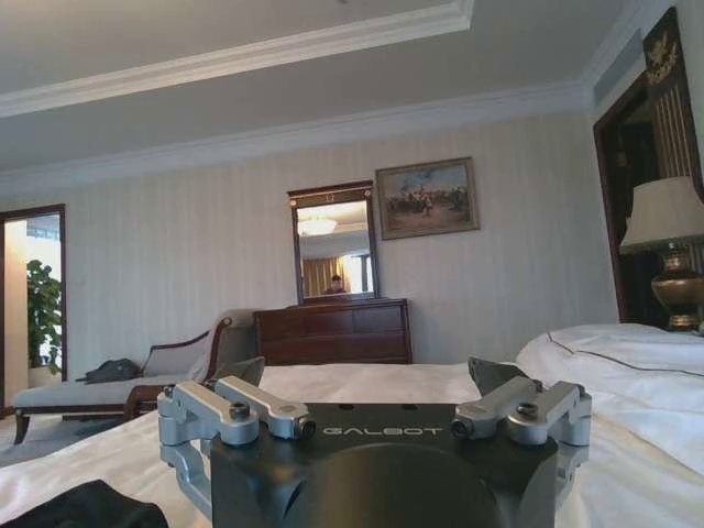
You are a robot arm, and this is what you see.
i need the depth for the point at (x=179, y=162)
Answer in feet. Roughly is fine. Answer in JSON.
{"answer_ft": 13}

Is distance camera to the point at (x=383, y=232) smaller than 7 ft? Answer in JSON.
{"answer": false}

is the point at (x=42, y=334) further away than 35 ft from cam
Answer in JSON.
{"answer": false}

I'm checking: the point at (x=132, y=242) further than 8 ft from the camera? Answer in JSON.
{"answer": true}

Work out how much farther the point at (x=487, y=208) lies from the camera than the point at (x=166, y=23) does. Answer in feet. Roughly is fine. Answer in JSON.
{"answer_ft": 3}

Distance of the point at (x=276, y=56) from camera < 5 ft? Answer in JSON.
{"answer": false}

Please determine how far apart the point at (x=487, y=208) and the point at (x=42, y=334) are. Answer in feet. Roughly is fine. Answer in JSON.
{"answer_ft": 16}

